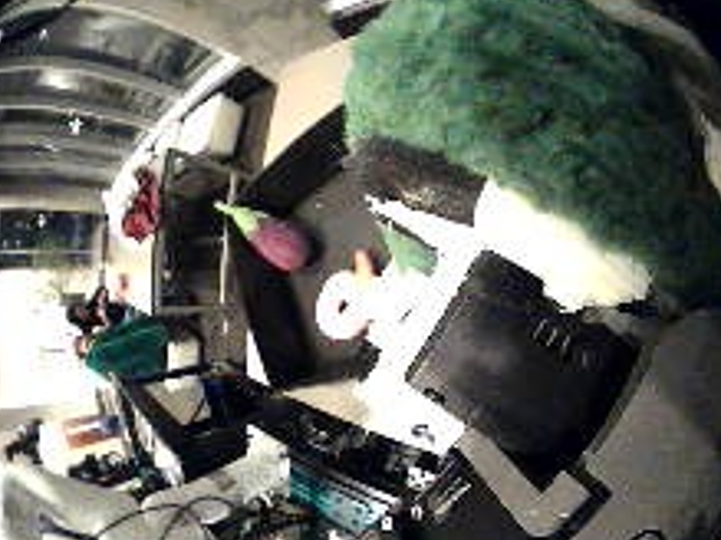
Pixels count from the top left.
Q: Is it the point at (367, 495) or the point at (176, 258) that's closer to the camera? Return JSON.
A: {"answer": "point at (367, 495)"}
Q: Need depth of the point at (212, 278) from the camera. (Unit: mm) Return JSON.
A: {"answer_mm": 1778}
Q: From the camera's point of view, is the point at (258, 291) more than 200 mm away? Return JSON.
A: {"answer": true}
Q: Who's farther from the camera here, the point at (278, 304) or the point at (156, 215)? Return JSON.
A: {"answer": "point at (156, 215)"}
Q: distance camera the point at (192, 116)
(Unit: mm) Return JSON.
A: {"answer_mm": 1685}
